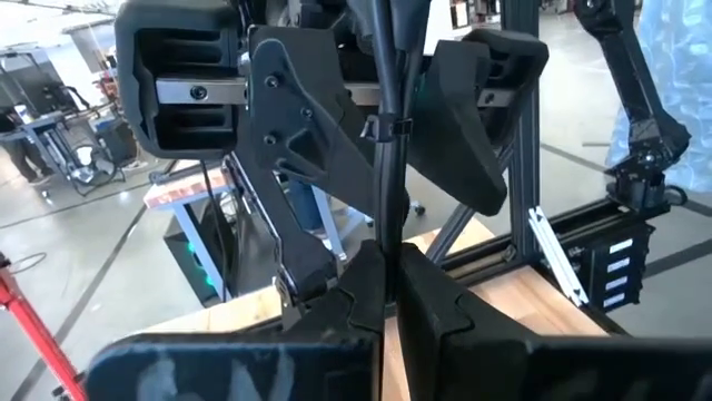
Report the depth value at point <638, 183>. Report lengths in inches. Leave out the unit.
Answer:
24.7
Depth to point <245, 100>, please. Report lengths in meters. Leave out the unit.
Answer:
0.149
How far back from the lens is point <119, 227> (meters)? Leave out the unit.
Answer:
3.746
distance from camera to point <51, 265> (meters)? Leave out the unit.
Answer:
3.312
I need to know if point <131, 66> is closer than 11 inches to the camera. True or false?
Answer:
true
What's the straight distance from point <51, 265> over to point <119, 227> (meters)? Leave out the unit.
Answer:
0.643
